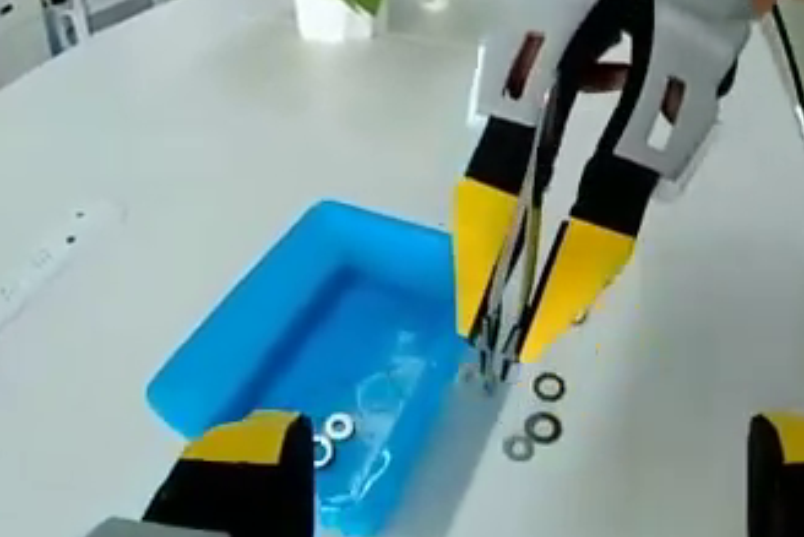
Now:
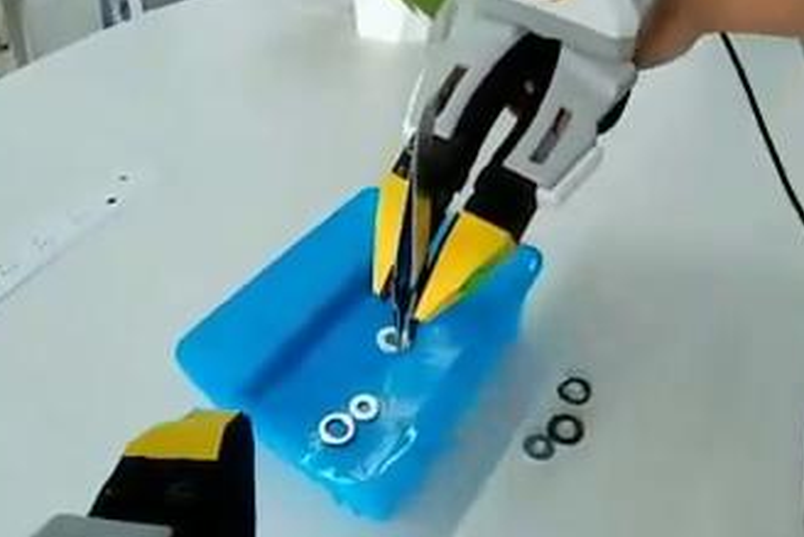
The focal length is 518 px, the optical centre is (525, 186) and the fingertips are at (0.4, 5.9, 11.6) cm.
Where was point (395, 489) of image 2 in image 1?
[380, 506]
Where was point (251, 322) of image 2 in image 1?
[217, 355]
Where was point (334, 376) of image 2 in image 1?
[306, 399]
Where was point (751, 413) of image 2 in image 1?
[731, 394]
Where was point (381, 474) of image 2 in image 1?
[365, 493]
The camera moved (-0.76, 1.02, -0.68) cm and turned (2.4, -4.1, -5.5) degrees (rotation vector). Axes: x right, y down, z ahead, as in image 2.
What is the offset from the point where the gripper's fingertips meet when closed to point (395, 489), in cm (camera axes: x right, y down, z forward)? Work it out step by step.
Same point in image 1: (380, 506)
Lens distortion: too large to triangulate
Estimated depth ≈ 18.7 cm
Right of the camera ≈ -5.5 cm
Down from the camera ≈ 12.8 cm
From the fingertips = (right, down, depth) - fingertips = (-5.5, 12.8, 18.7) - (0.4, 5.9, 11.6) = (-5.9, 6.9, 7.1) cm
If I closed now, would that point be between the fingertips? no
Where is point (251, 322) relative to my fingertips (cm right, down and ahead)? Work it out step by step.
Same point in image 1: (217, 355)
Lens distortion: too large to triangulate
Estimated depth ≈ 23.4 cm
Right of the camera ≈ -14.2 cm
Down from the camera ≈ 7.0 cm
From the fingertips = (right, down, depth) - fingertips = (-14.2, 7.0, 23.4) - (0.4, 5.9, 11.6) = (-14.6, 1.1, 11.8) cm
If I closed now, would that point be between the fingertips? no
